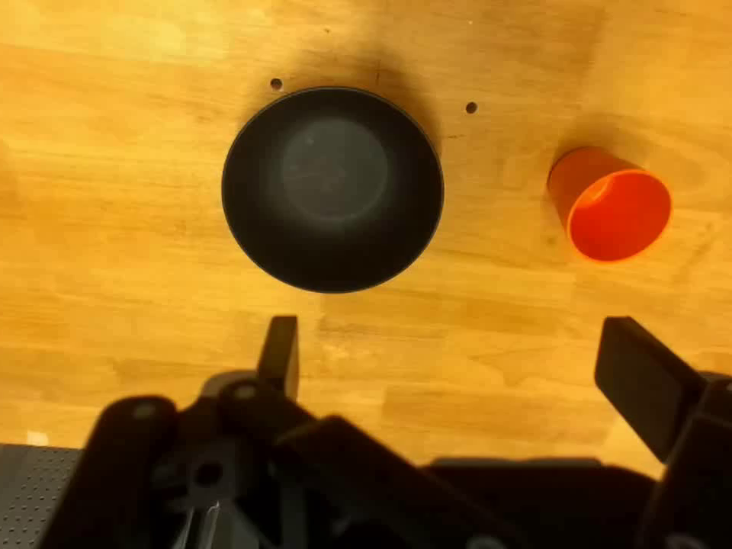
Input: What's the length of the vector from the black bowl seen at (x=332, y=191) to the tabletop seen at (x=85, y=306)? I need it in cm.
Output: It comes to 29 cm.
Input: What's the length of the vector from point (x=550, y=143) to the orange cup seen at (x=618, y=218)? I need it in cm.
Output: It comes to 9 cm.
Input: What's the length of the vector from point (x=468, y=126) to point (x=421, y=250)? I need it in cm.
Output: It comes to 11 cm.
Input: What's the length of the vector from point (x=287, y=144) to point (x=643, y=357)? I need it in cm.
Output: It comes to 38 cm.
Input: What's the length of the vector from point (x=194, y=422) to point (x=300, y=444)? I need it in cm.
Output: It comes to 3 cm.
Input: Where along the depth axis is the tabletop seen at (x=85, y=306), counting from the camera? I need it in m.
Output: I'd estimate 0.57 m.
